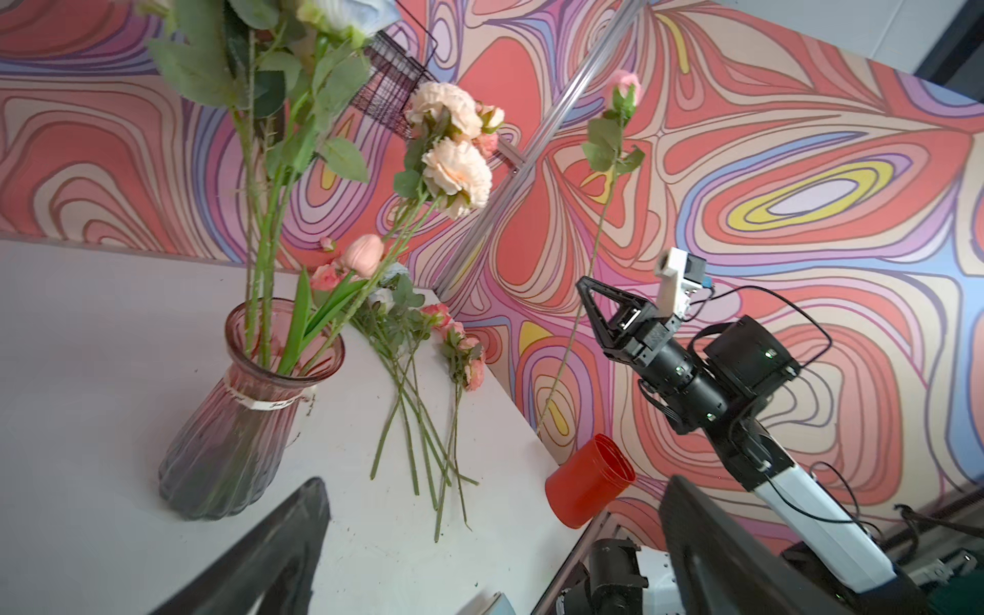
If x were measured rightward from the left edge, which of the purple vase and the image centre would have the higher x, the centre or the object? the centre
Trimming one side off the image so that the purple vase stays in, which side goes, the left or right? right
